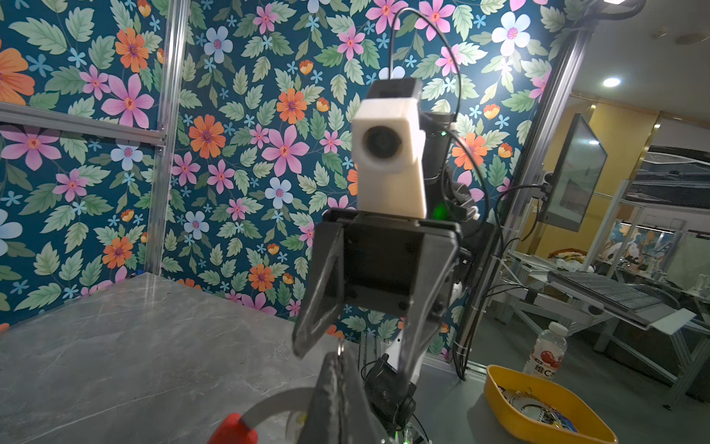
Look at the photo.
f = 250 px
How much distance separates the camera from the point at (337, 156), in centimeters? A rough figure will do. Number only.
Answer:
71
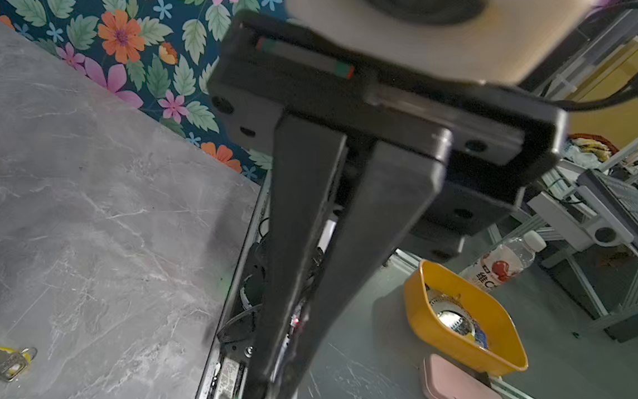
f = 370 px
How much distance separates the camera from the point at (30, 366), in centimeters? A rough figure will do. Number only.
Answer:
32
